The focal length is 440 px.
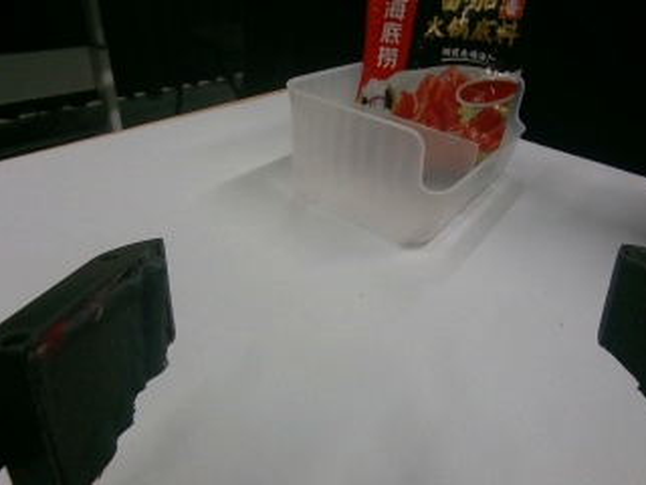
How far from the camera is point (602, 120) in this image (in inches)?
21.85

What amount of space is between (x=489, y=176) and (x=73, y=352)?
39.2cm

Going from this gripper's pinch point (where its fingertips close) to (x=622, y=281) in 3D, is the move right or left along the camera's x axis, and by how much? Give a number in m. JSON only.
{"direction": "right", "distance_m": 0.043}

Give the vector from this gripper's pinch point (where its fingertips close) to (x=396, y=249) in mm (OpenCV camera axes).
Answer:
(40, -2, 215)

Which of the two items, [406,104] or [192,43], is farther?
[192,43]

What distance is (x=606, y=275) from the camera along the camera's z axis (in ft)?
1.06

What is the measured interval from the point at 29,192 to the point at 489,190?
39.8cm

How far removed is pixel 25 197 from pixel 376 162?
0.27 metres

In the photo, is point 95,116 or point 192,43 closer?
point 192,43

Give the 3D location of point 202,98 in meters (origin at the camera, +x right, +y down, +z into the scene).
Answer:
(-0.674, -0.814, 2.503)

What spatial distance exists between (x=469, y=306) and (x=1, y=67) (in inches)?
69.59

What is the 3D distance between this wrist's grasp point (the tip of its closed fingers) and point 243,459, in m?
0.13

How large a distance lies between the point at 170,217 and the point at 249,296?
0.11 m

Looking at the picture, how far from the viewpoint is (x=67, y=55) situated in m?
1.60

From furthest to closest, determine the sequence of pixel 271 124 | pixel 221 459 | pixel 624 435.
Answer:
pixel 271 124
pixel 624 435
pixel 221 459

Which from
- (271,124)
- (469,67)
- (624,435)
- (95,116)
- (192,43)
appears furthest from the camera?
(95,116)

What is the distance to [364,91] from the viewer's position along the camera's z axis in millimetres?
410

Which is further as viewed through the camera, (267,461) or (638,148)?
(638,148)

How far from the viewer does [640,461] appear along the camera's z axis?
0.659 ft

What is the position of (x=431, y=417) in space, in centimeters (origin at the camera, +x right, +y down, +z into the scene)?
(5.4, 8.6, 21.4)

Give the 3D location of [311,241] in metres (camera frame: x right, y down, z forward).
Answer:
(-0.008, -0.001, 0.329)

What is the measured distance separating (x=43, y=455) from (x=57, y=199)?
1.104 feet

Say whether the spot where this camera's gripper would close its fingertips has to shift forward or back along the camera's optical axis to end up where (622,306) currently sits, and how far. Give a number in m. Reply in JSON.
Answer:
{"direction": "back", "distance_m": 0.031}

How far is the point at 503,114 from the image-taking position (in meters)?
0.38

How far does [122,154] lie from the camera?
0.42 metres

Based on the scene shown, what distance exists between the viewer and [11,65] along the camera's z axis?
1.50m

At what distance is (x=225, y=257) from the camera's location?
30.4 centimetres
